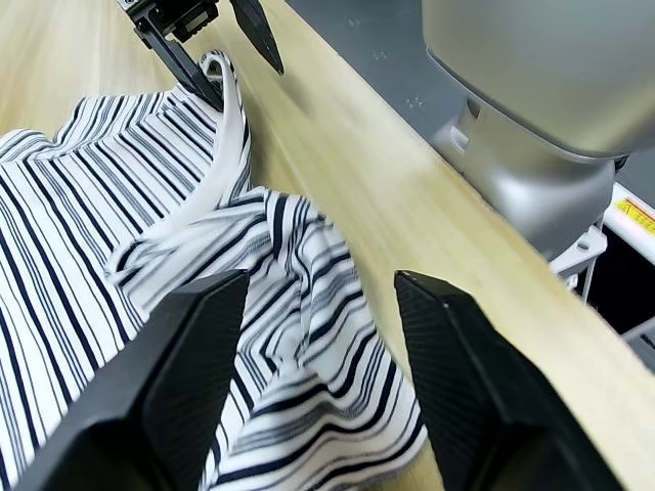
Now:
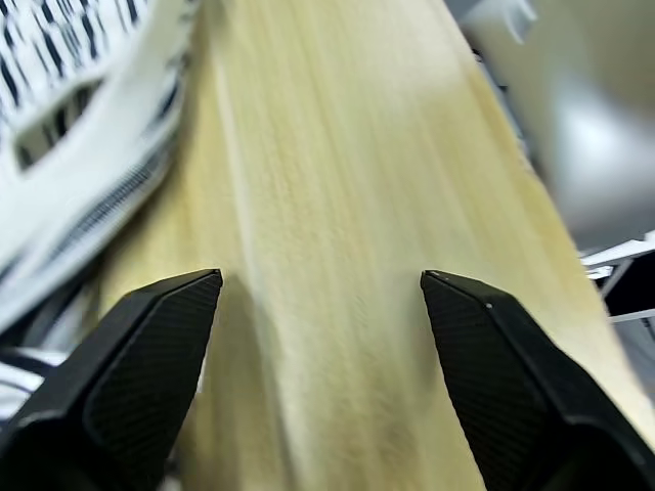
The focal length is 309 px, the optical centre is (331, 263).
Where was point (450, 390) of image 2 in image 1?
on the gripper
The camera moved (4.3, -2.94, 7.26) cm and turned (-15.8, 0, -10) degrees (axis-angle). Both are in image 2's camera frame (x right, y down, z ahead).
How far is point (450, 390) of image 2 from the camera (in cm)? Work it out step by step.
In image 1: it moves with the camera, so can't triangulate
Depth by eye: about 8.9 cm
